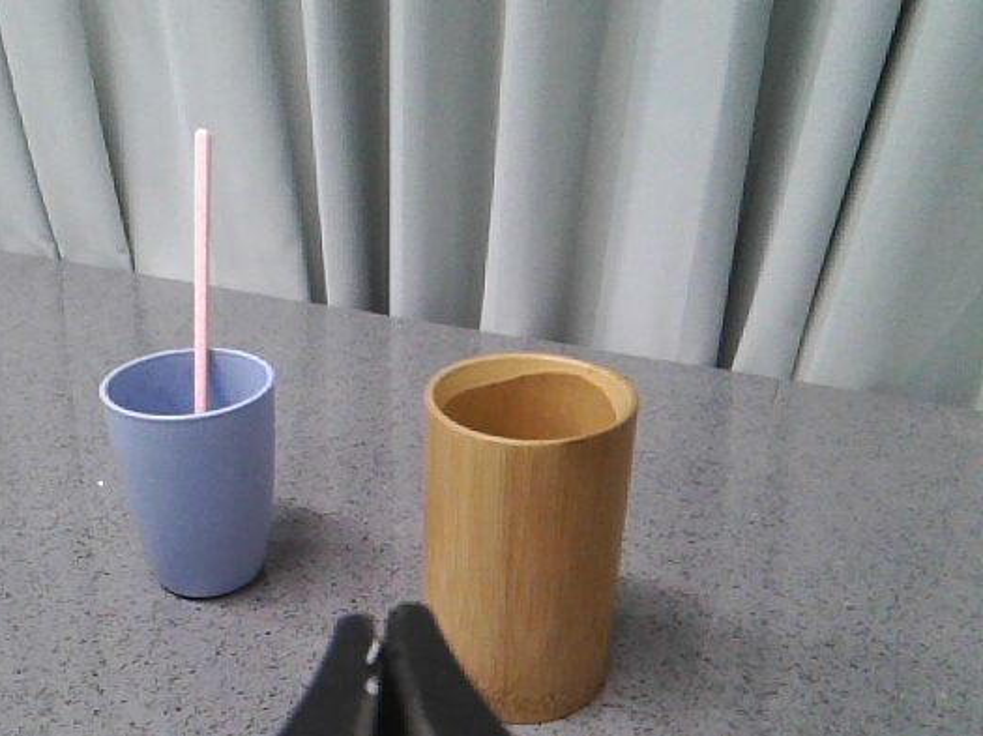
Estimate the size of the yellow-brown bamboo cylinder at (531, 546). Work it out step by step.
True size ≈ 14.8 cm
Opposite edges: (531, 354), (531, 721)
Size in pixels = 721 - 354 = 367 px
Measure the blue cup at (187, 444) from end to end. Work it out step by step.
True size ≈ 11.9 cm
Opposite edges: (187, 351), (187, 596)
Size in pixels = 596 - 351 = 245 px
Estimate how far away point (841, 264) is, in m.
0.630
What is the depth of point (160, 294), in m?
0.853
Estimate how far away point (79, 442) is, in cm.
59.4
